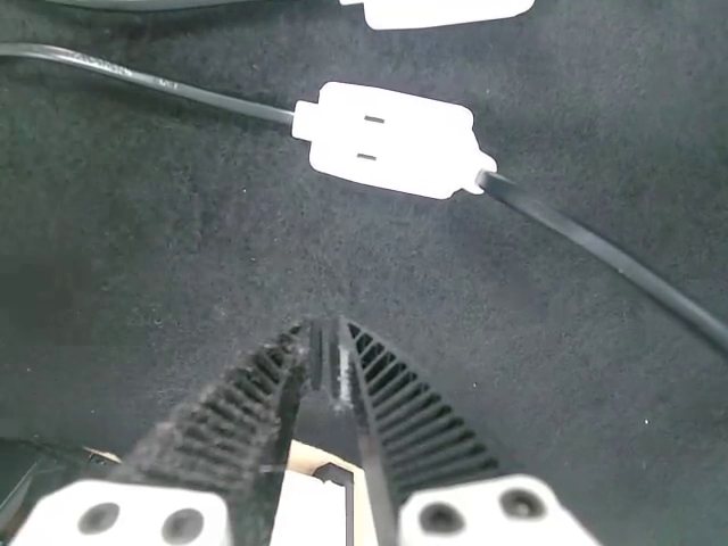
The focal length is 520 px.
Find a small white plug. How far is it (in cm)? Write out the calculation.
Pixel: (395, 141)
Endpoints: (386, 188), (405, 95)
Apparent size = √((405 − 386)² + (188 − 95)²) = 95 px
Physical size ≈ 3.0 cm
Depth = focal length × physical size / apparent size = 520 × 3.0 / 95 = 16.4 cm
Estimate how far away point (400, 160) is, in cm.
16.4
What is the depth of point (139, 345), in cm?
21.3
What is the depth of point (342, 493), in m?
0.24
